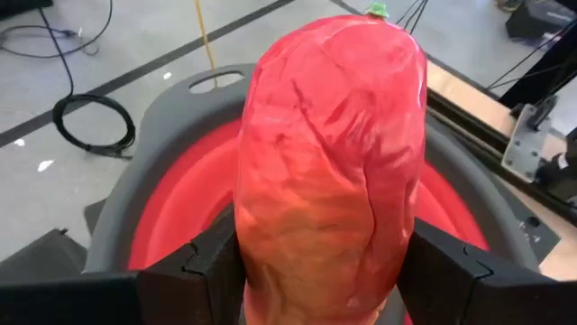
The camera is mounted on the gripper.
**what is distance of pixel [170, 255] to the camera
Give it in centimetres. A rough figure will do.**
Close to 7 centimetres.

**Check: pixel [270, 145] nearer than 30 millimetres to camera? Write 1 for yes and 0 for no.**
0

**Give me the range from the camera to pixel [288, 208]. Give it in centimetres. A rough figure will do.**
Looks like 7 centimetres.

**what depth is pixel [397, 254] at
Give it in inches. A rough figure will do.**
Roughly 3 inches from the viewpoint.

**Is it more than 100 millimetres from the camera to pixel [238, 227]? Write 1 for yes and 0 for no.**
0

